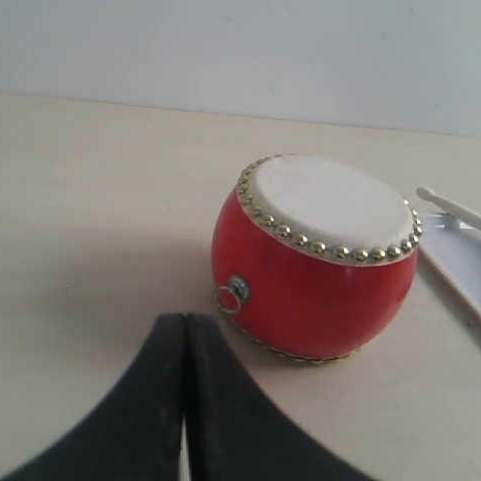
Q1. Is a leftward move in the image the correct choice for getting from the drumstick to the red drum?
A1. yes

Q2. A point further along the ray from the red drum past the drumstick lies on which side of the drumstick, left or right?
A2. right

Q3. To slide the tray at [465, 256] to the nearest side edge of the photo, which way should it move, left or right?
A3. right

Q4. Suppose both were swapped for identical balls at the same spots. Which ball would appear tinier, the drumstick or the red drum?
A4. the drumstick

